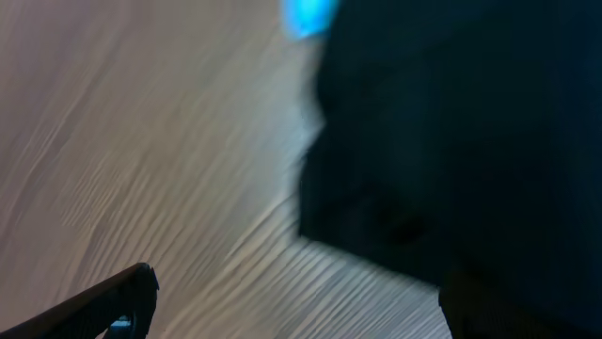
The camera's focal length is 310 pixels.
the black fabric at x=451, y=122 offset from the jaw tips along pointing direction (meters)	0.093
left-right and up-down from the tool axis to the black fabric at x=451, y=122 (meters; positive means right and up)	0.085, 0.024
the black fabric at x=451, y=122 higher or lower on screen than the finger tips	higher
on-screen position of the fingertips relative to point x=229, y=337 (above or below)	above
